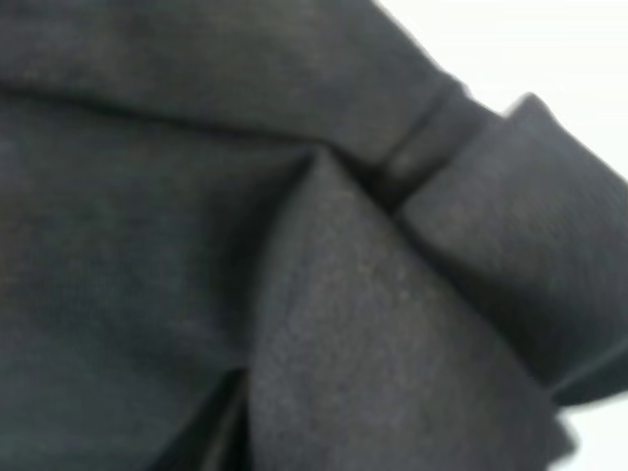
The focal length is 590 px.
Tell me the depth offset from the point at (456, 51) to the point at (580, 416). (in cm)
Approximately 3cm.
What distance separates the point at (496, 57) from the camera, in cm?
Estimated at 10cm.
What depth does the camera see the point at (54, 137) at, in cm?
It's about 11cm away.
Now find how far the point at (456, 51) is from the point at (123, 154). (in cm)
Roughly 6cm.
